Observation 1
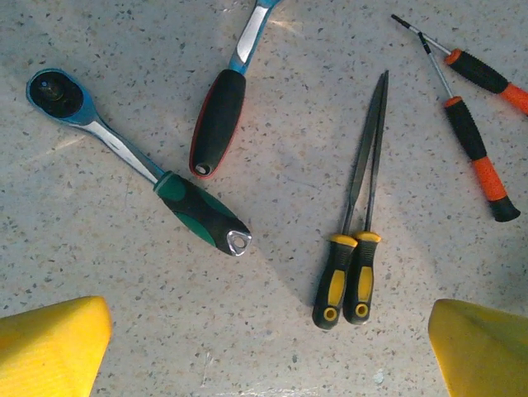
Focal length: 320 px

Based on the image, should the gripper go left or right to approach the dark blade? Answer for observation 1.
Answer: Right.
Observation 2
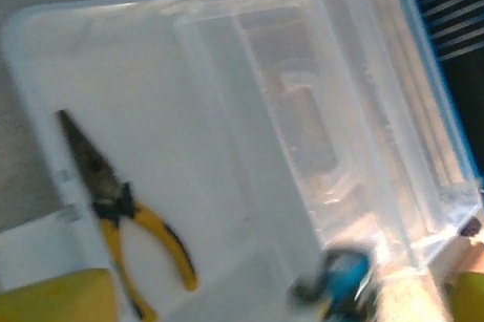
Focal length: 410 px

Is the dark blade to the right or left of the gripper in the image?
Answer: Left.
